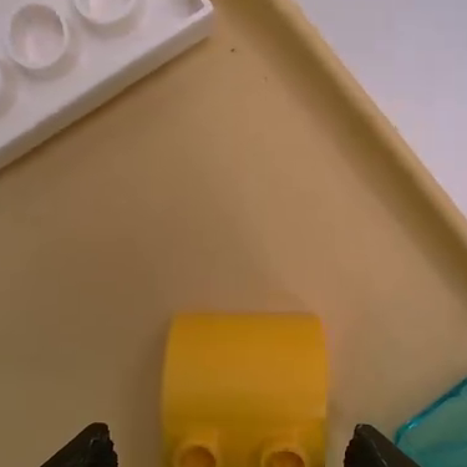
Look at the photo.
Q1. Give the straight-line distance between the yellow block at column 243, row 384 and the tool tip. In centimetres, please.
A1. Around 1.9 centimetres to the yellow block at column 243, row 384.

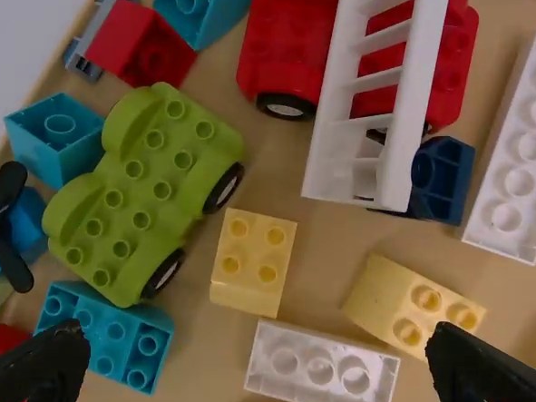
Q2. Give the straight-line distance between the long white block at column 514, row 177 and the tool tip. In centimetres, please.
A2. Around 13.7 centimetres to the long white block at column 514, row 177.

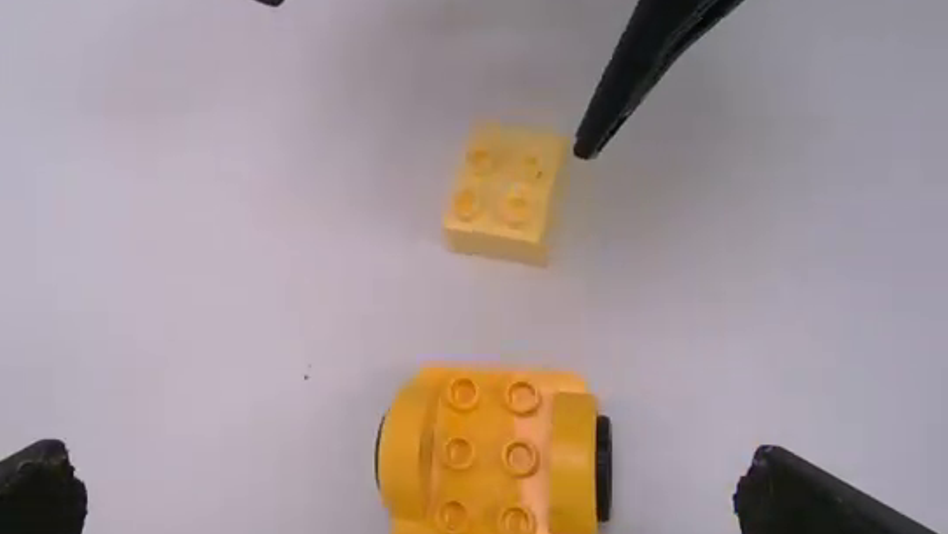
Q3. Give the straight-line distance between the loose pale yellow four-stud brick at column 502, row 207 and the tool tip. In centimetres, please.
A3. Around 12.7 centimetres to the loose pale yellow four-stud brick at column 502, row 207.

